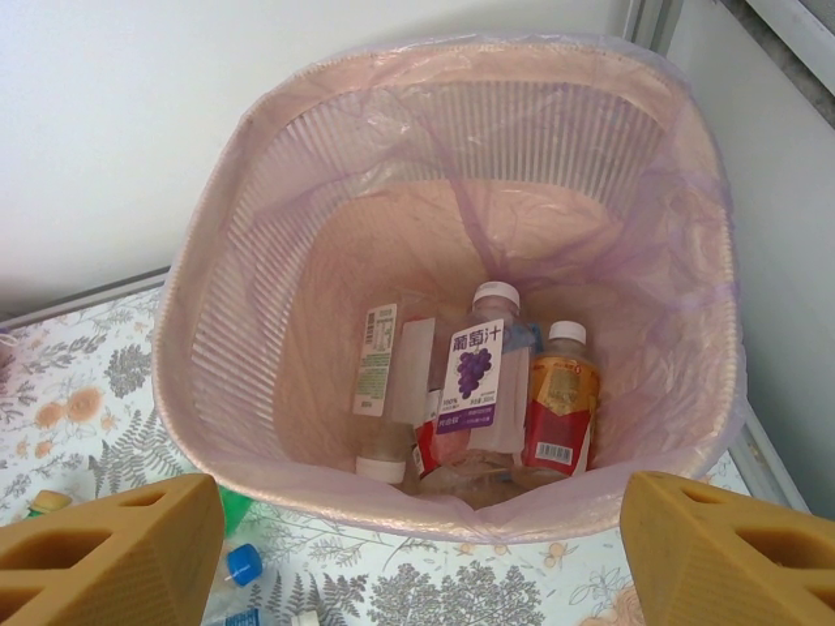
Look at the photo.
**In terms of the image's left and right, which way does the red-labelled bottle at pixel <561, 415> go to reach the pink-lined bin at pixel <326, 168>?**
left

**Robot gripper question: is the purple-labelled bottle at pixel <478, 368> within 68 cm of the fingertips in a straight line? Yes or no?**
yes

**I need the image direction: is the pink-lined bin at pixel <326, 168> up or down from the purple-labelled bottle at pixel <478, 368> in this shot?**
up

